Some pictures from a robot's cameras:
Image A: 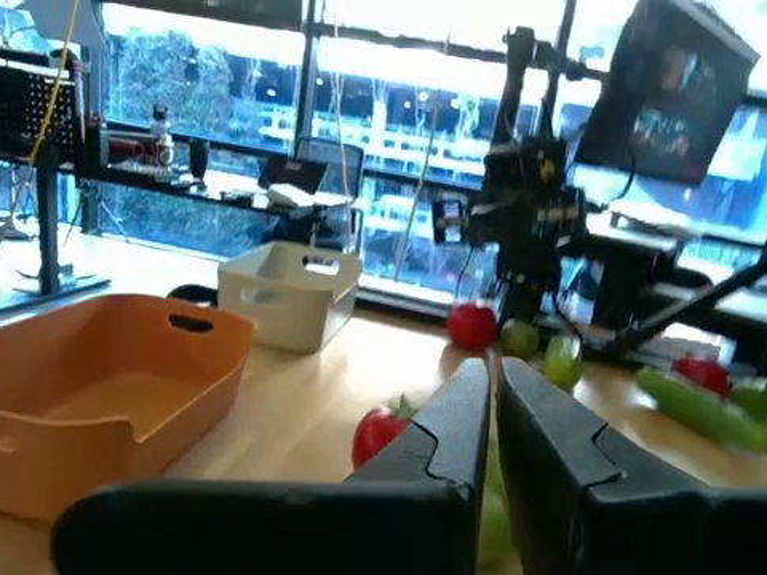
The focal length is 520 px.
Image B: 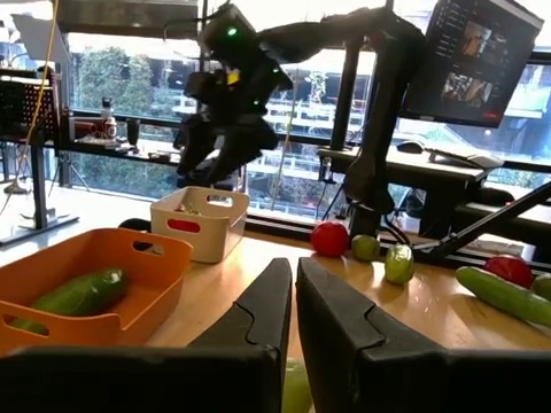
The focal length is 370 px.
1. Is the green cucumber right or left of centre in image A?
right
